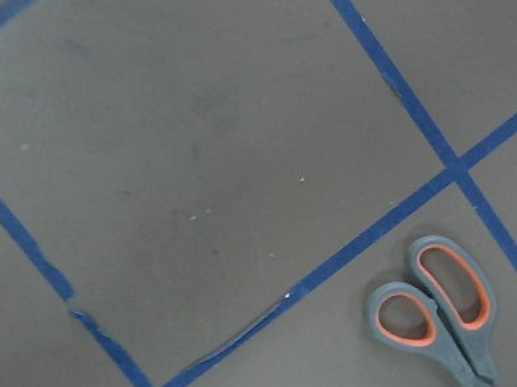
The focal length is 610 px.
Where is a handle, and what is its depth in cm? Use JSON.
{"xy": [472, 333], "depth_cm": 39.4}
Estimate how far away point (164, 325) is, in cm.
38.7
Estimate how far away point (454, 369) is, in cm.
39.6
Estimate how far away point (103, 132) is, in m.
0.369
